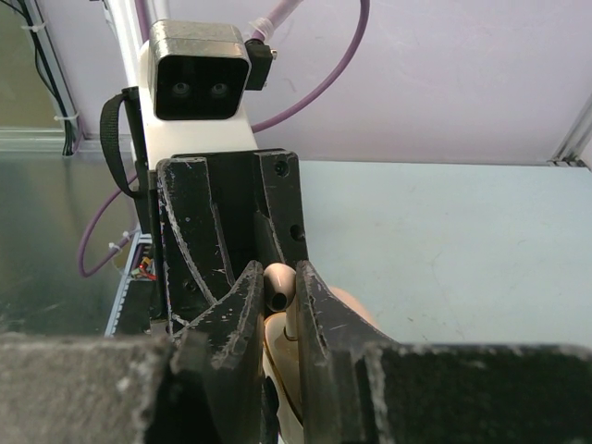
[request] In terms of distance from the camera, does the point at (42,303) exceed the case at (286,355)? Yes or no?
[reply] yes
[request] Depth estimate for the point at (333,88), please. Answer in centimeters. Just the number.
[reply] 74.1
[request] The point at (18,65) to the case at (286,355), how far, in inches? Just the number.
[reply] 42.0
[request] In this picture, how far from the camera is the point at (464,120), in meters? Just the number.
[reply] 0.807
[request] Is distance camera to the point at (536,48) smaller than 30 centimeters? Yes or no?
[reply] no
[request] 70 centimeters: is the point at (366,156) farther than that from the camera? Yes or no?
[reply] yes
